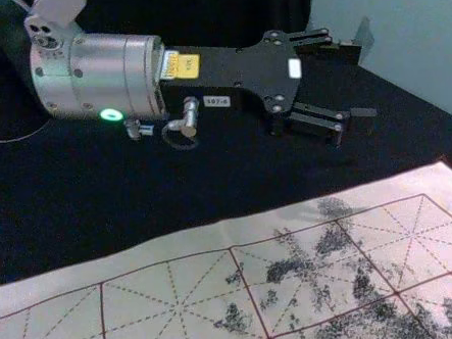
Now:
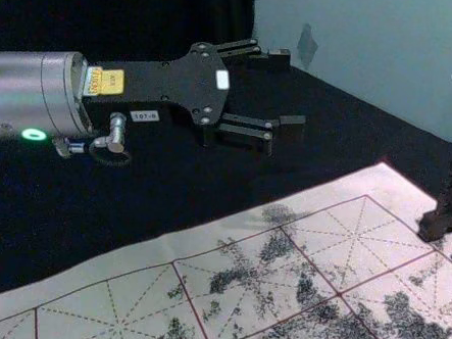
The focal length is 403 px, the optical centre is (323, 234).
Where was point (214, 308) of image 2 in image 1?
[271, 297]
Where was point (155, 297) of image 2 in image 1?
[213, 282]
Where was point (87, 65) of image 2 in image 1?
[164, 49]
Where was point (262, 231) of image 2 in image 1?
[318, 223]
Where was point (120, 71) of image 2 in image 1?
[196, 56]
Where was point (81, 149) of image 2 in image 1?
[150, 131]
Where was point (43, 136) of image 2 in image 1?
[119, 116]
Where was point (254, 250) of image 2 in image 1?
[310, 242]
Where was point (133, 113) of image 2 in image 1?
[205, 98]
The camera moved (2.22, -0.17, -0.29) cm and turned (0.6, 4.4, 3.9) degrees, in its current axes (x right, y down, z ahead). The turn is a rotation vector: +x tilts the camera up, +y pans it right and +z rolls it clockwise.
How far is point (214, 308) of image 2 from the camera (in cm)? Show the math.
Match in image 1: (271, 297)
Lens distortion: small
Corrected for the turn = (271, 297) rotated by (-0.6, -4.4, -3.9) degrees = (244, 307)
Parallax in x = 244 - 214 = 30 px
Pixels from centre = 244 - 323 = -79 px
Depth = (focal length * move right - pixels from centre * move ahead) / parallax = (403 * 2.22 - (-79) * (-0.29)) / 30 = (894.66 - 22.91) / 30 = 871.75 / 30 = 29.1 cm
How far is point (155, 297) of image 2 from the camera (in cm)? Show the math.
Match in image 1: (213, 282)
Lens distortion: small
Corrected for the turn = (213, 282) rotated by (-0.6, -4.4, -3.9) degrees = (183, 296)
Parallax in x = 183 - 155 = 28 px
Pixels from centre = 183 - 323 = -140 px
Depth = (focal length * move right - pixels from centre * move ahead) / parallax = (403 * 2.22 - (-140) * (-0.29)) / 28 = (894.66 - 40.6) / 28 = 854.06 / 28 = 30.5 cm
